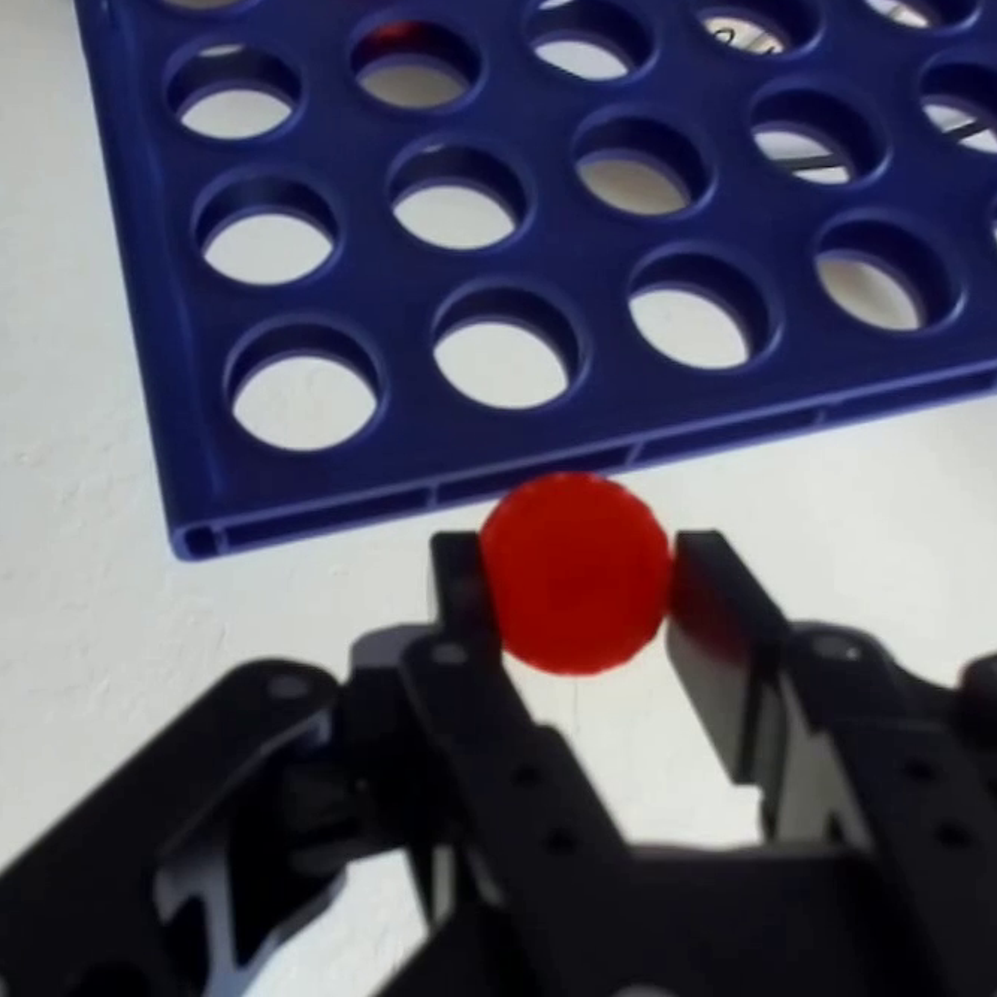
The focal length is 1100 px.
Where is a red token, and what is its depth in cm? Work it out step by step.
Pixel: (574, 565)
Edge pixels: (557, 474), (605, 672)
Span in the image = √((605 − 557)² + (672 − 474)²) = 204 px
Physical span ≈ 2.9 cm
Depth = focal length × physical span ÷ span in the image = 1100 × 2.9 ÷ 204 = 15.6 cm
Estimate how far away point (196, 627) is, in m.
0.301
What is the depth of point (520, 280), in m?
0.187
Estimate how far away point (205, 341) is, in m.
0.180
